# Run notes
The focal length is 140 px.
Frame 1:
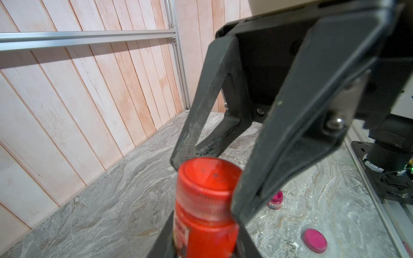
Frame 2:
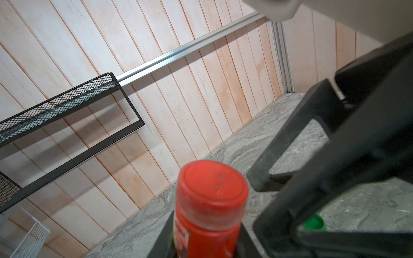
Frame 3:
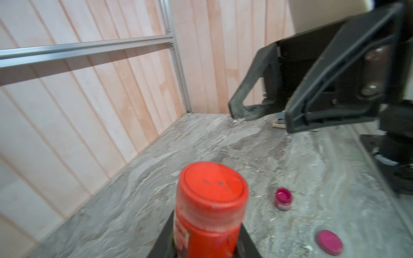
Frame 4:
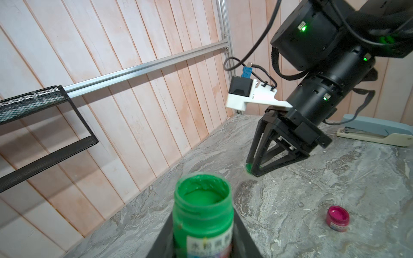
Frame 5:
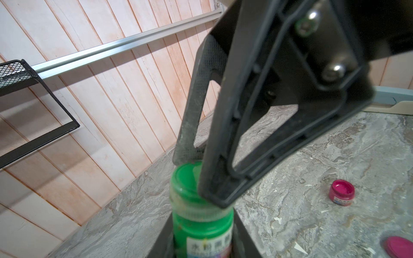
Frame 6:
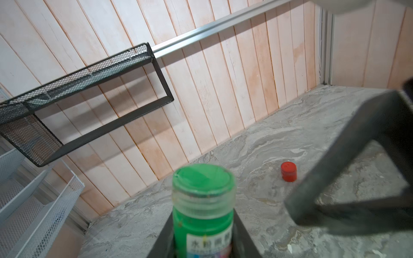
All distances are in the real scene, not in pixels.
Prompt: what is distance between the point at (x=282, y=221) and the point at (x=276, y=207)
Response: 3 cm.

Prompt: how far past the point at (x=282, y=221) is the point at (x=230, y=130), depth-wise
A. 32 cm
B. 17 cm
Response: A. 32 cm

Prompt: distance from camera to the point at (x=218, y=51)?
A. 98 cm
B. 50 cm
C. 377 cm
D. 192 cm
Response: B. 50 cm

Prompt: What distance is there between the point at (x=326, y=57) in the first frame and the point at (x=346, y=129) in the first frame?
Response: 3 cm.

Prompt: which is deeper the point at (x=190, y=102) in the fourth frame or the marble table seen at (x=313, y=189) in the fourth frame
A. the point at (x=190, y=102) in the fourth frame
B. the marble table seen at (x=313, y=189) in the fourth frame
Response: A. the point at (x=190, y=102) in the fourth frame

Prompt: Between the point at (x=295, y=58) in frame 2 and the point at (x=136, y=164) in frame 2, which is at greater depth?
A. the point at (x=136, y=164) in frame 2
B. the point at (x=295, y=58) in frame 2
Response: B. the point at (x=295, y=58) in frame 2

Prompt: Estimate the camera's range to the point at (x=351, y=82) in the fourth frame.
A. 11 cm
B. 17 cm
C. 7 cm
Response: B. 17 cm

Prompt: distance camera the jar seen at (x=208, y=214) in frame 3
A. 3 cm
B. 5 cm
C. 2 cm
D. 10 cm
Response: B. 5 cm

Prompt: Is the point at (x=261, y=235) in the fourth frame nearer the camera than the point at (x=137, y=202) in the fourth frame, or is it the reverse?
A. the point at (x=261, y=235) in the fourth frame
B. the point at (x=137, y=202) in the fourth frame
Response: A. the point at (x=261, y=235) in the fourth frame

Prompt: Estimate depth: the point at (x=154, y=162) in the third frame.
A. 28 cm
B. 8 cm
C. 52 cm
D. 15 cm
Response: C. 52 cm

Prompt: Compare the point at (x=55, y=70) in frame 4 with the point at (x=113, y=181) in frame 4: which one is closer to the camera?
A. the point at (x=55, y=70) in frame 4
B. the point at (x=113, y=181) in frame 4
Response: A. the point at (x=55, y=70) in frame 4

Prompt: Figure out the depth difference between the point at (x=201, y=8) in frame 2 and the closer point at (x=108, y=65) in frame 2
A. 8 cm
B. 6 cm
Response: A. 8 cm

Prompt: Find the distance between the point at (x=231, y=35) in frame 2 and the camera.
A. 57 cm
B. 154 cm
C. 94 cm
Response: A. 57 cm

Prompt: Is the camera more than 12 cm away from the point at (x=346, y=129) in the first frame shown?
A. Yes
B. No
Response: B. No

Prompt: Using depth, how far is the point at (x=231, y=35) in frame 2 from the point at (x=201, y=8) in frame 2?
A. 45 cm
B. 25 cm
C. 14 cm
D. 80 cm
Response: C. 14 cm

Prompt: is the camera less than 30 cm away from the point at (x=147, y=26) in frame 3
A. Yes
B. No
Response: B. No

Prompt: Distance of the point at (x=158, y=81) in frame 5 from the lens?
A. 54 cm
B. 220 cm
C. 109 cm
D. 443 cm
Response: A. 54 cm

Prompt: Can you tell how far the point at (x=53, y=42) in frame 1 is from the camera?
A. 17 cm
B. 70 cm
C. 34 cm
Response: C. 34 cm

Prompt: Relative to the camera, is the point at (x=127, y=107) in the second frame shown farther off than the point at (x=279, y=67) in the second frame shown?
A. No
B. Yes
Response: A. No

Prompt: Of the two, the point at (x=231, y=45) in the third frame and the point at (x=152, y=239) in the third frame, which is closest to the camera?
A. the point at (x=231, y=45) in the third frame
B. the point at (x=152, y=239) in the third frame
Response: B. the point at (x=152, y=239) in the third frame

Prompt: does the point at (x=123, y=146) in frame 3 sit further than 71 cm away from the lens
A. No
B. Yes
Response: A. No

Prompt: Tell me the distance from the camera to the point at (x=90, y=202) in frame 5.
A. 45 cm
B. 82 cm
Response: A. 45 cm

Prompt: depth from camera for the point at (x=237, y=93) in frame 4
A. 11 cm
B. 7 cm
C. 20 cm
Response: C. 20 cm

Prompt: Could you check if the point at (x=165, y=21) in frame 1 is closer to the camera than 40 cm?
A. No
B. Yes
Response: A. No

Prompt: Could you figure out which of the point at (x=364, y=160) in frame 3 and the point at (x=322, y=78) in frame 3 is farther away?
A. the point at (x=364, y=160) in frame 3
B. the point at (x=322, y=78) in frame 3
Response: A. the point at (x=364, y=160) in frame 3

